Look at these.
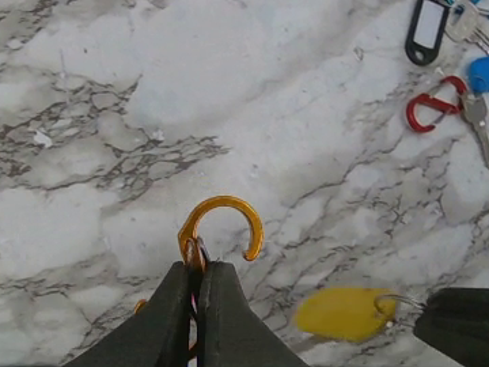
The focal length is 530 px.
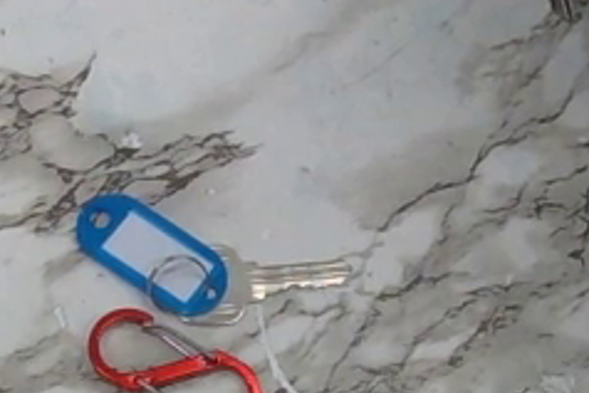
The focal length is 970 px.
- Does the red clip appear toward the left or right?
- Left
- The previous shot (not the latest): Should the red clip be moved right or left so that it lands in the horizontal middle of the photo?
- Left
